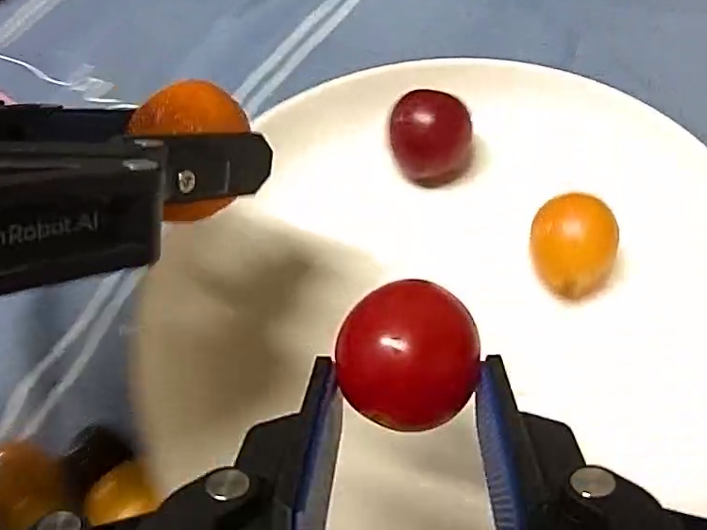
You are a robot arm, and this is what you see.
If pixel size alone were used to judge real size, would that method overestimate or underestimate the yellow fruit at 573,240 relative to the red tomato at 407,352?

Underestimate.

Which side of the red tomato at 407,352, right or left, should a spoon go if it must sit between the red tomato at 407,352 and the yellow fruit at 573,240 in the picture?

Right.

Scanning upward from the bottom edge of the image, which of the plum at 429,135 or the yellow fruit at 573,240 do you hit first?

The yellow fruit.

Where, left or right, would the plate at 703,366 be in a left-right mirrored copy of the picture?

Left.

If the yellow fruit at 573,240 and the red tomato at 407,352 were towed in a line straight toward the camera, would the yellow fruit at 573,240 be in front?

No.

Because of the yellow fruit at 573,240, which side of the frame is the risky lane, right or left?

Right.

